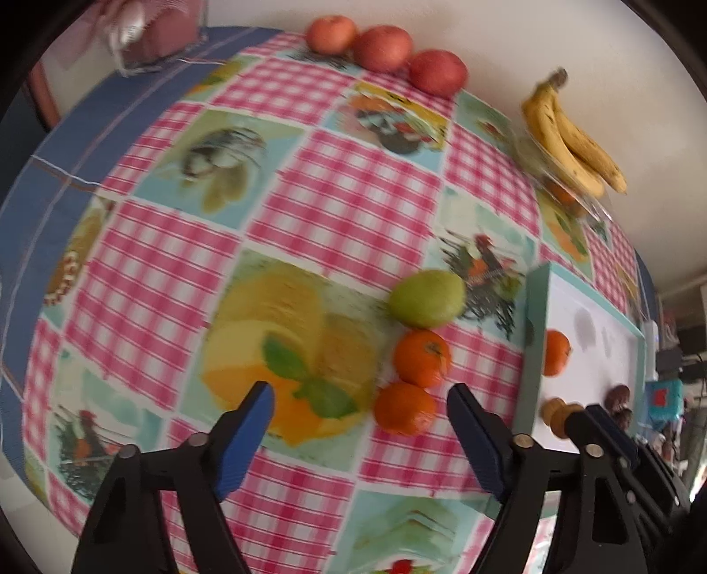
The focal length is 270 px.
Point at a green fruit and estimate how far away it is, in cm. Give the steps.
Position in the image: (425, 300)
Endpoints: (426, 270), (426, 328)
Span in the image = 328 - 270 = 58 px
Physical span ≈ 3.5 cm
Depth = focal length × physical span / span in the image = 270 × 3.5 / 58 = 16.3 cm
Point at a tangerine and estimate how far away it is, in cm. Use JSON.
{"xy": [403, 409], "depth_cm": 13.7}
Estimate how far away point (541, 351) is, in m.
0.173
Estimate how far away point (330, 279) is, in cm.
17.4
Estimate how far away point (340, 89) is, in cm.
21.7
